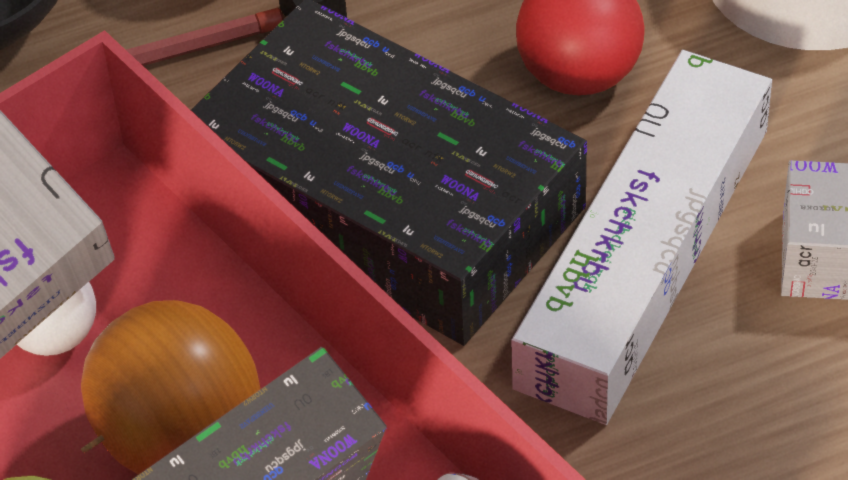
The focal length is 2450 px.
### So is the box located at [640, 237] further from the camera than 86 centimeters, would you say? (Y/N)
Y

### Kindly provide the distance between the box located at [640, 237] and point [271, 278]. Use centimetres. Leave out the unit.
16.9

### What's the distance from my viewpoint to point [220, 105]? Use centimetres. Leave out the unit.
113.4

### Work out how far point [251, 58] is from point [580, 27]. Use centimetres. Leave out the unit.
15.5

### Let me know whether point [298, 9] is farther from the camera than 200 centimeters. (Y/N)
N

